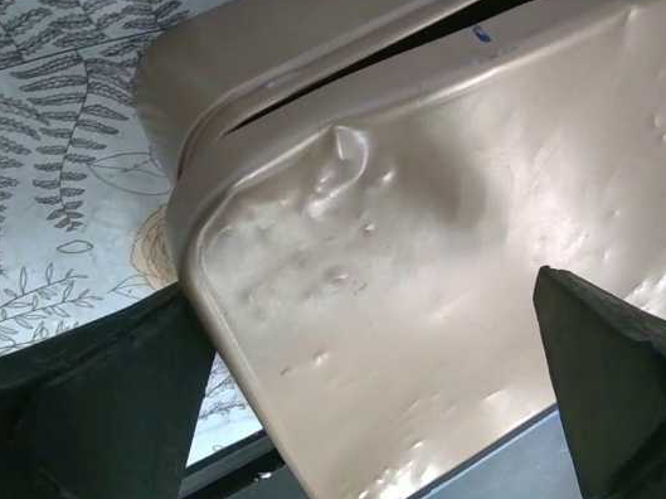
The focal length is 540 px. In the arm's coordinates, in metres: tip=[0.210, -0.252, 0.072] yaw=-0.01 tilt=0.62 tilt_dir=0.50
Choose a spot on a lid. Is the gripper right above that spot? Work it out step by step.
Lid: at (516, 150)
Spot straight below the gripper: (383, 281)
Gap right in the image ~ 0.031 m
Gap up in the image ~ 0.038 m
Image right, in the arm's axes = (cos(yaw), sin(yaw)) = (cos(-0.01), sin(-0.01)) = (1.000, -0.010)
Image up, in the arm's axes = (-sin(yaw), cos(yaw)) = (0.010, 1.000)
Move = gap right * image right + gap up * image up = 0.031 * (1.000, -0.010) + 0.038 * (0.010, 1.000) = (0.031, 0.038) m
Goal = tip + move = (0.210, -0.252) + (0.031, 0.038) = (0.241, -0.214) m
Length of the move = sqrt(0.031**2 + 0.038**2) = 0.049 m
Lined up (within 0.02 m)? 0.049 >= 0.02, so no
